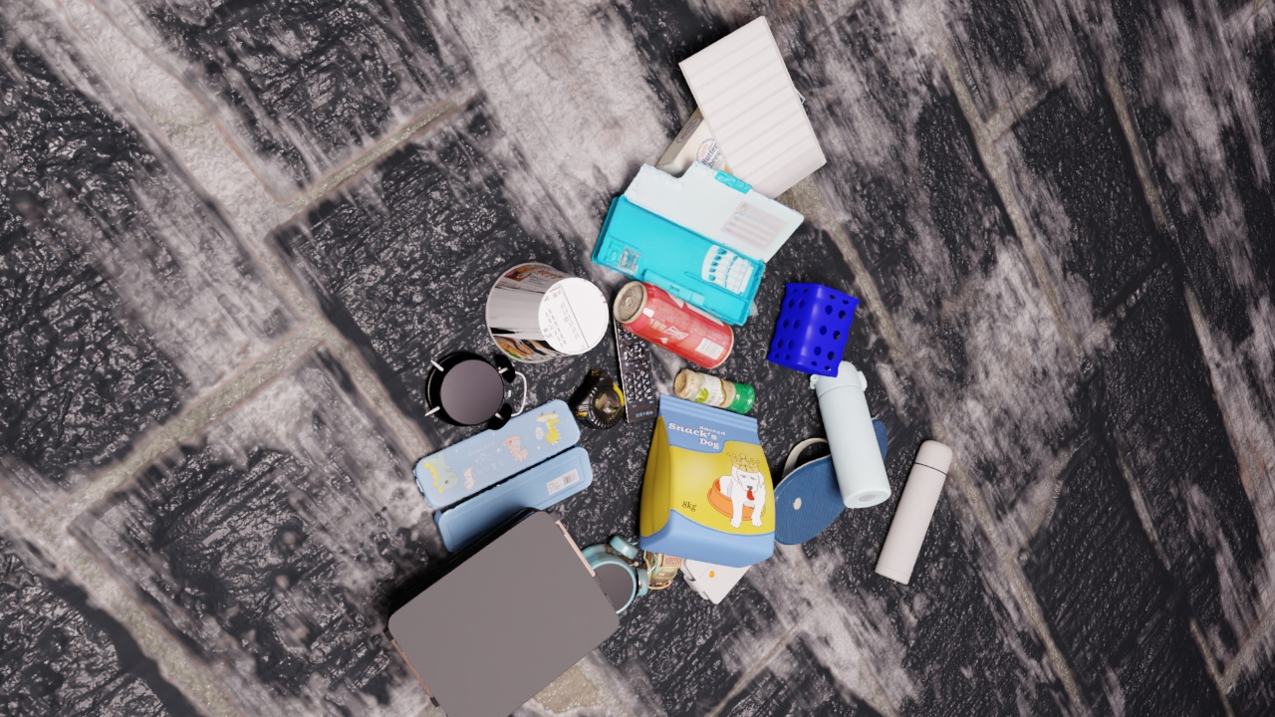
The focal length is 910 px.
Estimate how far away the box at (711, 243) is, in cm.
117.5
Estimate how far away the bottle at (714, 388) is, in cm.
123.4
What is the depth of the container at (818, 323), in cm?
127.9
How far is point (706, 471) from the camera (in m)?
1.147
